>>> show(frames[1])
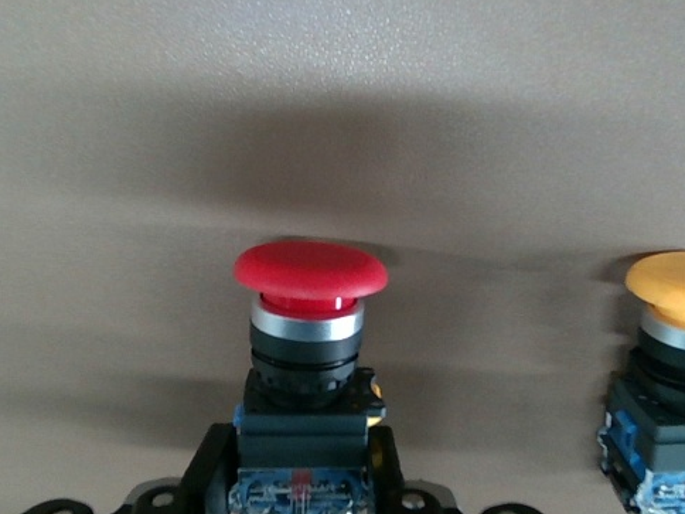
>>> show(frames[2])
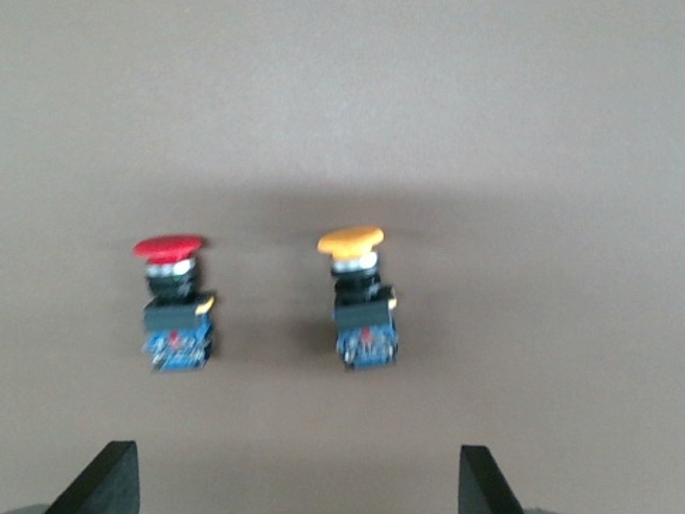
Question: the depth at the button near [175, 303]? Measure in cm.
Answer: 33cm

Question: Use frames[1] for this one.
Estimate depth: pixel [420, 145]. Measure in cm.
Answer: 16cm

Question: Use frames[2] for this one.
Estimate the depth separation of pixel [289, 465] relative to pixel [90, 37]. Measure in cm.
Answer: 5cm

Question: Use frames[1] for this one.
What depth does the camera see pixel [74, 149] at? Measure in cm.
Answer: 16cm

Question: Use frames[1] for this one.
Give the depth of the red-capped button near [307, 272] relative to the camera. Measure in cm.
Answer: 14cm

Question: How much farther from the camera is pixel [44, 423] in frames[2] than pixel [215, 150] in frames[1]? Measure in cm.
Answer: 20cm

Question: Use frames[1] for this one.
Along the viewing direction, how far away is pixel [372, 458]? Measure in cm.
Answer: 14cm

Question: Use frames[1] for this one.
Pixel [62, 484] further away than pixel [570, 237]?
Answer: yes

